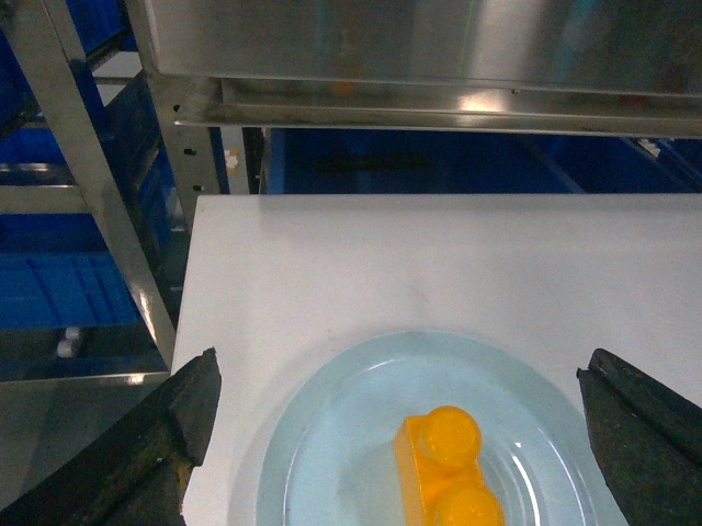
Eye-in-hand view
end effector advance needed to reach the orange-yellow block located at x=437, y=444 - 0.05m
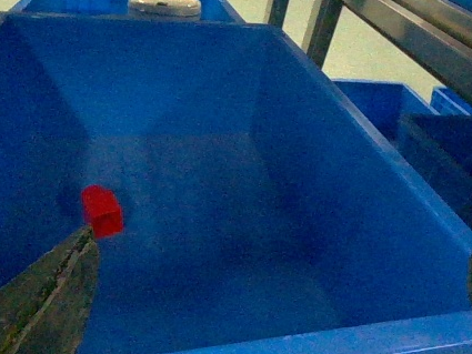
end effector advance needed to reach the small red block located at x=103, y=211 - 0.28m
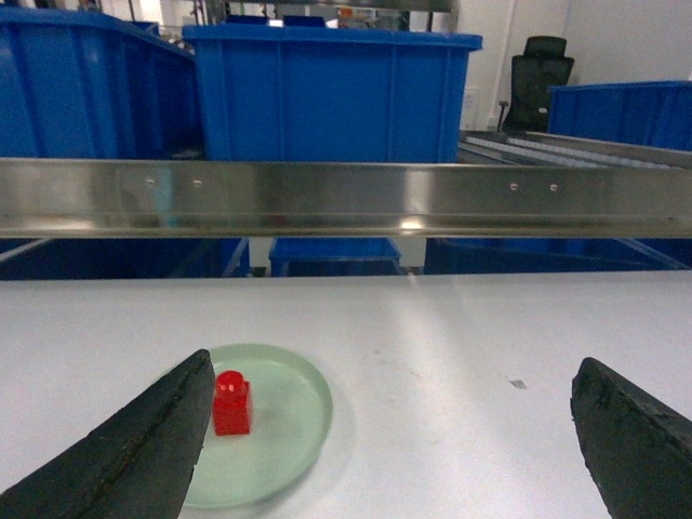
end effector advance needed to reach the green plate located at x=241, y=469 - 0.15m
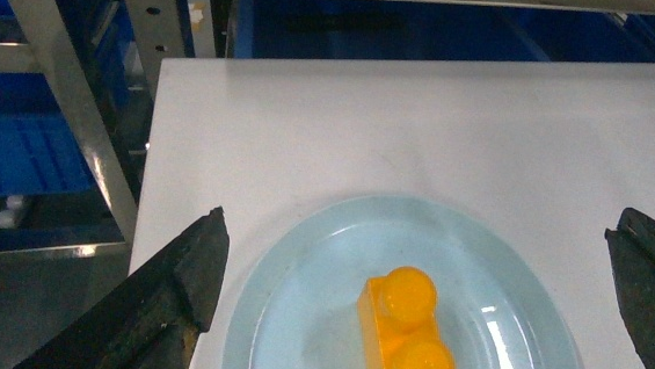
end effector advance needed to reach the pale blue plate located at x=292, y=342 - 0.08m
